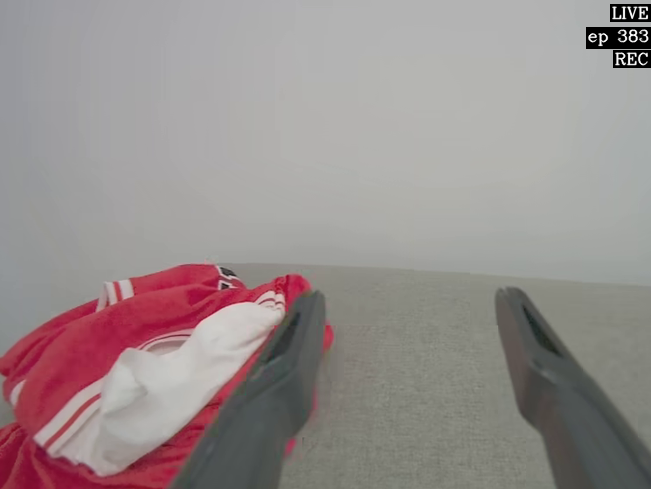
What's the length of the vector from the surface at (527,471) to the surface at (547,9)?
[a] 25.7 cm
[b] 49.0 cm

b

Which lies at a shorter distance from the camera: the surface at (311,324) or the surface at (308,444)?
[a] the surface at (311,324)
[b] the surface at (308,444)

a

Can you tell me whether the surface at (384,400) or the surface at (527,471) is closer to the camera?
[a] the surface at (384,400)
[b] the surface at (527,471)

b

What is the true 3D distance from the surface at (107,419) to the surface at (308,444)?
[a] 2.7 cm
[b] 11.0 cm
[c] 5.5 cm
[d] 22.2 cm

b

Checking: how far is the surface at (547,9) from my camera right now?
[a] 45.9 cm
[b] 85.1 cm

a

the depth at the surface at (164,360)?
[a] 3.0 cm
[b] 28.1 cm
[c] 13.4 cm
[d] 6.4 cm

b

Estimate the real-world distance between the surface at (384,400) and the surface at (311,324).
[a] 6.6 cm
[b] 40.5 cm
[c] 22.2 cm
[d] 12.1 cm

c

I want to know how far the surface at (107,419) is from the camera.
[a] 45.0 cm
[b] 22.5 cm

b

